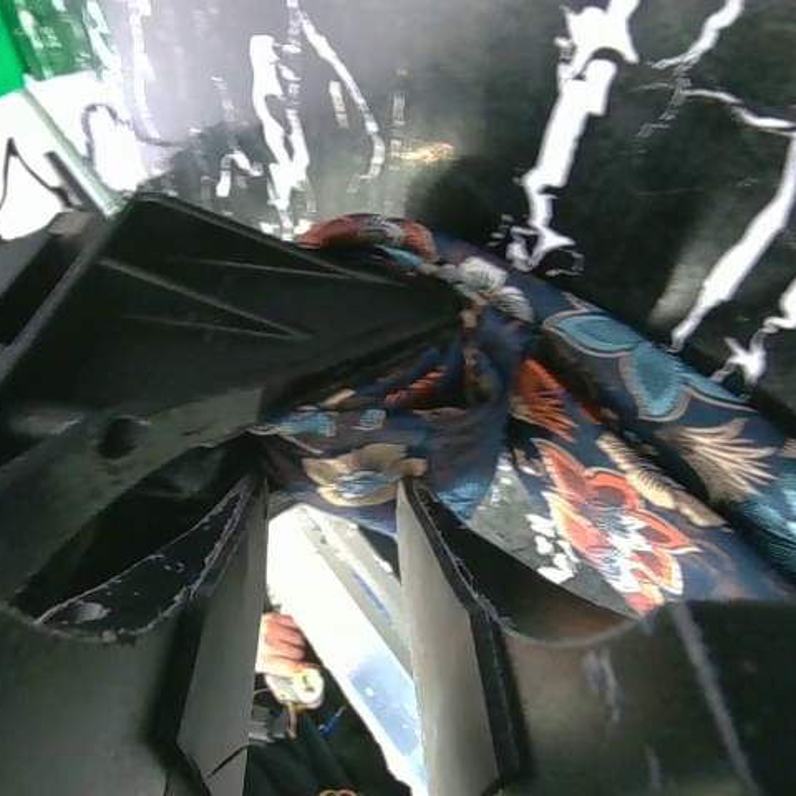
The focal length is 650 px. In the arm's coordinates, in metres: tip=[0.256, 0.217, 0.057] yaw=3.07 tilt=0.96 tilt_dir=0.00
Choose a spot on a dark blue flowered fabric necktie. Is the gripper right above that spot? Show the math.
Dark blue flowered fabric necktie: pixel (655, 473)
Going straight down, the gripper lands at: (495, 387)
Gap right in the image ≈ 0.045 m
Gap up in the image ≈ 0.026 m (measured parallel to the ground, though from here the point appears below the landing spot)
Image right, in the arm's axes = (cos(yaw), sin(yaw)) = (cos(3.07), sin(3.07)) = (-0.997, 0.072)
Image up, in the arm's axes = (-sin(yaw), cos(yaw)) = (-0.072, -0.997)
Move = gap right × image right + gap up × image up = 0.045 × (-0.997, 0.072) + 0.026 × (-0.072, -0.997) = (-0.047, -0.023) m
New position = tip + move = (0.256, 0.217) + (-0.047, -0.023) = (0.209, 0.194) m
Length of the move = √((-0.047)² + (-0.023)²) = 0.052 m
Lined up (within 0.02 m)? 0.052 ≥ 0.02, so no
